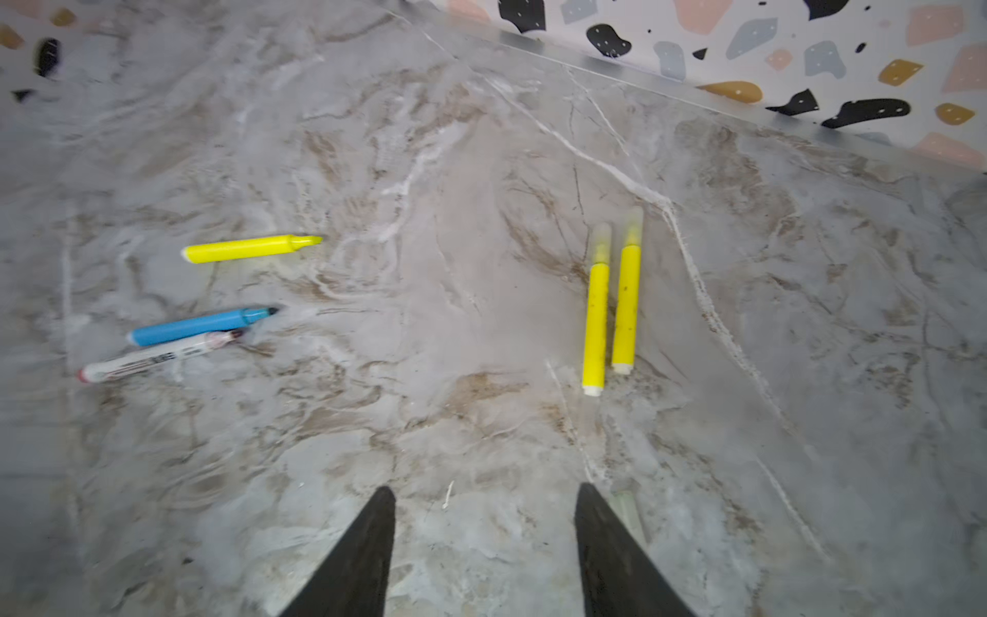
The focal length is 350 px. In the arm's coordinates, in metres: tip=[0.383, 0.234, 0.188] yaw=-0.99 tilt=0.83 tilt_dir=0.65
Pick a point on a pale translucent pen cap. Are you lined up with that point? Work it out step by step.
Pale translucent pen cap: pixel (601, 236)
Spot straight below the gripper: (501, 465)
Error right in the image ≈ 0.091 m
Error up in the image ≈ 0.172 m
Image right, in the arm's axes = (cos(yaw), sin(yaw)) = (cos(-0.99), sin(-0.99)) = (0.549, -0.836)
Image up, in the arm's axes = (-sin(yaw), cos(yaw)) = (0.836, 0.549)
Move = error right · image right + error up · image up = 0.091 · (0.549, -0.836) + 0.172 · (0.836, 0.549) = (0.194, 0.018) m
Goal = tip + move = (0.383, 0.234) + (0.194, 0.018) = (0.577, 0.252) m
Length of the move = √(0.194² + 0.018²) = 0.195 m
Lined up (within 0.02 m)? 0.195 ≥ 0.02, so no
